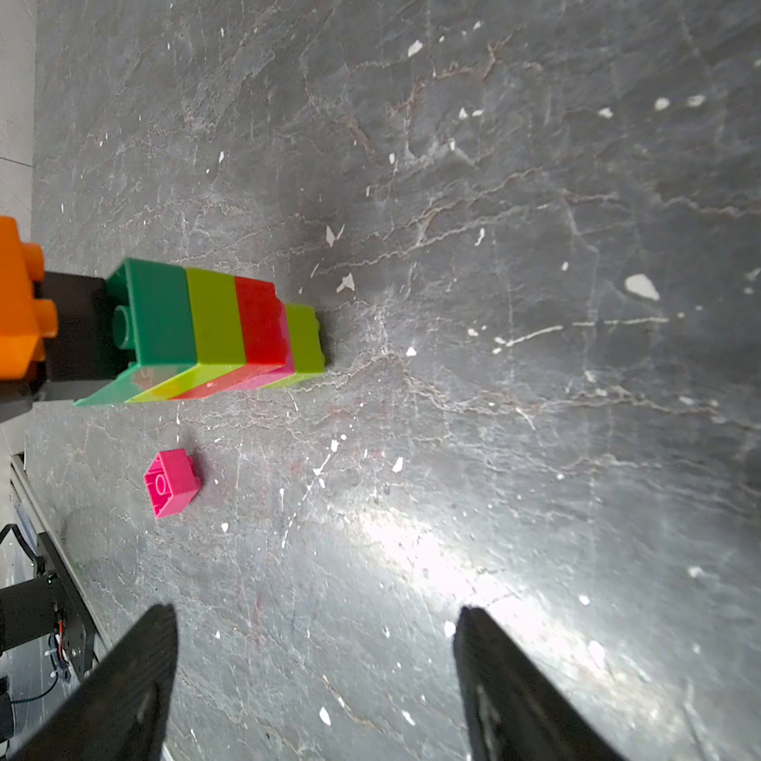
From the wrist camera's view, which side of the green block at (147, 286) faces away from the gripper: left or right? left
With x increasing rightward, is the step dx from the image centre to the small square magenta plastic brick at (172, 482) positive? no
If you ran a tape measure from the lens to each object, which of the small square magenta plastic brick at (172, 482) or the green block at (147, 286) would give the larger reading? the small square magenta plastic brick
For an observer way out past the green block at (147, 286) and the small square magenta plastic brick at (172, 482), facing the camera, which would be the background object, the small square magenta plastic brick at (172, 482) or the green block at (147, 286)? the green block
